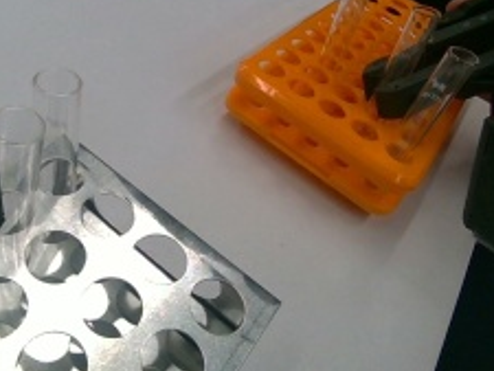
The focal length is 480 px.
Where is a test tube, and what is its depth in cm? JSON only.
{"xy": [457, 64], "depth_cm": 23.9}
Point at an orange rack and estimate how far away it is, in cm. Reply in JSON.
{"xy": [297, 97], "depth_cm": 28.6}
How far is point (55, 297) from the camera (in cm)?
13.9
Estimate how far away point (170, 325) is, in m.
0.141
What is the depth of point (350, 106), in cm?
29.2
